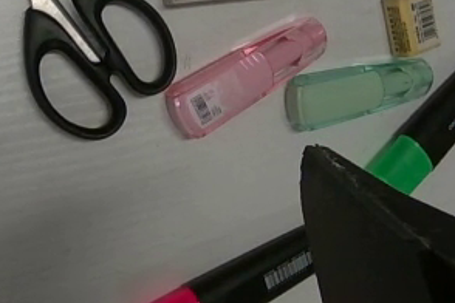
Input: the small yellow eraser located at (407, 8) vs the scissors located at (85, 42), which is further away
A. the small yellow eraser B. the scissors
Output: A
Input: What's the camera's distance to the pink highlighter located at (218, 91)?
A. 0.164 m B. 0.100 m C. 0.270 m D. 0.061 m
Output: C
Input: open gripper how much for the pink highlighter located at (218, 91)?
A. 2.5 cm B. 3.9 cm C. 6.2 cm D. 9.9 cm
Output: A
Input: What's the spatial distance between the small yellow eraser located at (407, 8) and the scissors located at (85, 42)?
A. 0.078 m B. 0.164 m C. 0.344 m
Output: B
